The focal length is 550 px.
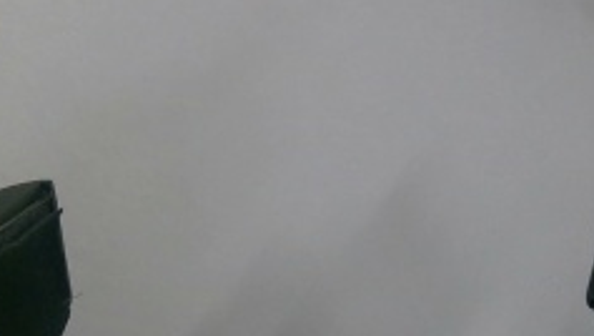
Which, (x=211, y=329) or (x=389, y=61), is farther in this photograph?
(x=389, y=61)

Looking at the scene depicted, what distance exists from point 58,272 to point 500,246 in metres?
0.120

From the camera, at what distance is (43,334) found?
0.080 meters

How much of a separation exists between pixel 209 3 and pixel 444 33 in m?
0.083

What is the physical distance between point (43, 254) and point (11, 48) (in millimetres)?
130

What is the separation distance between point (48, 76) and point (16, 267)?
0.121m

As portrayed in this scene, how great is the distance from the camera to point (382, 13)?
19.8 centimetres

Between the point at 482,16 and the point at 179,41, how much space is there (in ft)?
0.352

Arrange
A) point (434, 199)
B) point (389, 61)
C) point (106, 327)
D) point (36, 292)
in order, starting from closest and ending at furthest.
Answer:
point (36, 292), point (106, 327), point (434, 199), point (389, 61)

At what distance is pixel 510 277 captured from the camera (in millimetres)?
152

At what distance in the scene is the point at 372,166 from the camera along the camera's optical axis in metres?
0.168

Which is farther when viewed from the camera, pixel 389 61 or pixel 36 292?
pixel 389 61

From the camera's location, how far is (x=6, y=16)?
192 millimetres

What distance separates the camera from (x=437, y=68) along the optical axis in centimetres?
18.7

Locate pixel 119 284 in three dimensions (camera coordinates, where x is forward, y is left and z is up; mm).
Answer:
(146, 48, -32)

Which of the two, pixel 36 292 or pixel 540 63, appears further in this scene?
pixel 540 63

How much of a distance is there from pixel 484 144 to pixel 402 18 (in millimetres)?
55

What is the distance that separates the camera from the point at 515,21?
199mm

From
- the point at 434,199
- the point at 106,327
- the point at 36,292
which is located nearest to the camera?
the point at 36,292

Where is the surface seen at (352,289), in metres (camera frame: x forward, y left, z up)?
(0.148, -0.015, -0.034)

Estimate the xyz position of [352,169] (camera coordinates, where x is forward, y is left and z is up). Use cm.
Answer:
(16.7, -1.7, -0.1)

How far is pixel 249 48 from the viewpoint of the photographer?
18.8cm

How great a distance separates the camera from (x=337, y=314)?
14.4 centimetres
